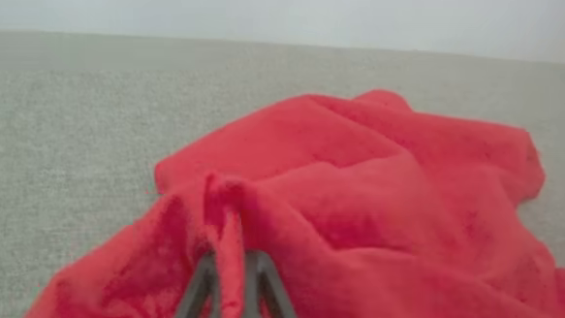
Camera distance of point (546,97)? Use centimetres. 39.8 cm
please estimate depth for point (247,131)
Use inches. 7.7 in
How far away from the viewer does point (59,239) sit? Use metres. 0.155 m
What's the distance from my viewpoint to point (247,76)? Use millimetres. 306 mm
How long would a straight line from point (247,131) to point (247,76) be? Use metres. 0.118 m
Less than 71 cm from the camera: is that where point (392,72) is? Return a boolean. true
